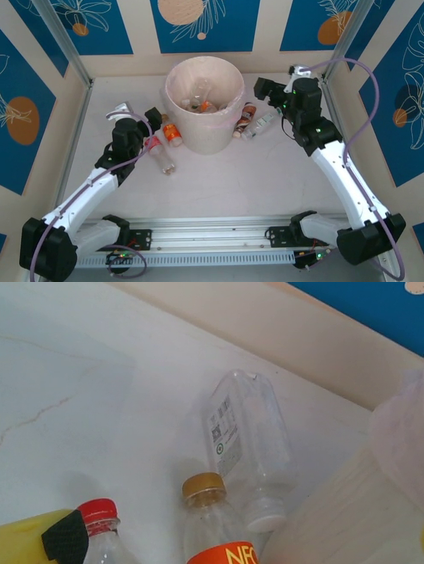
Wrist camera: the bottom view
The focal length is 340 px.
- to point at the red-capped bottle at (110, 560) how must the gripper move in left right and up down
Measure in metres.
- Correction is 0.097 m left and 0.129 m down.
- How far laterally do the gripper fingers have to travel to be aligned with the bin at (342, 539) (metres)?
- Estimate: 0.059 m right.
